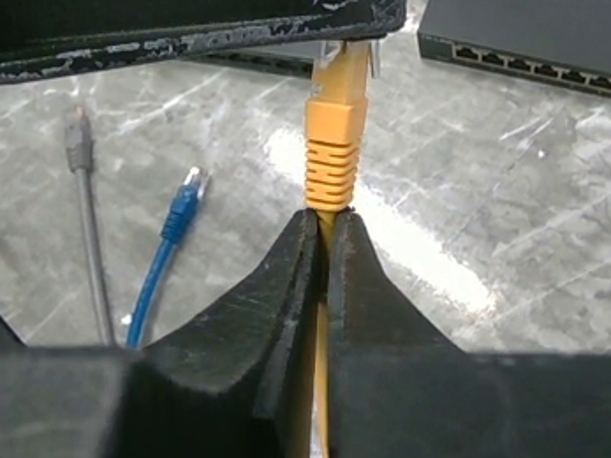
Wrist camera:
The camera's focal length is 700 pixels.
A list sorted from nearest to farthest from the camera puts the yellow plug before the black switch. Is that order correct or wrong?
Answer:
correct
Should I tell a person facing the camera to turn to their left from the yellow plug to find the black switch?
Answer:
yes
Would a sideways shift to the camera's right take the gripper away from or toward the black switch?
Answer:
toward
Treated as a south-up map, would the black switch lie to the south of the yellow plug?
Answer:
yes
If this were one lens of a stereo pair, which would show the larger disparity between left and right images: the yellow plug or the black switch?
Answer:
the yellow plug
